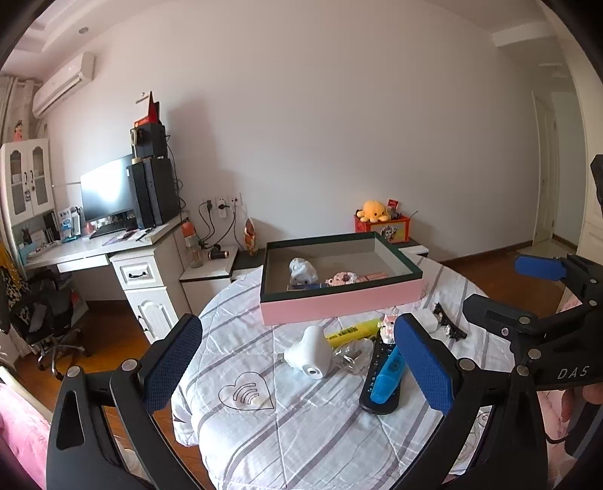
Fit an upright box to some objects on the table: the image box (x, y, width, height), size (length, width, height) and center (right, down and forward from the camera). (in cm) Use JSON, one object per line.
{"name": "white plastic device", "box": [284, 325, 49, 54], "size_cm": [5.0, 4.5, 4.6], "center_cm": [1.3, 13.6, 25.4]}

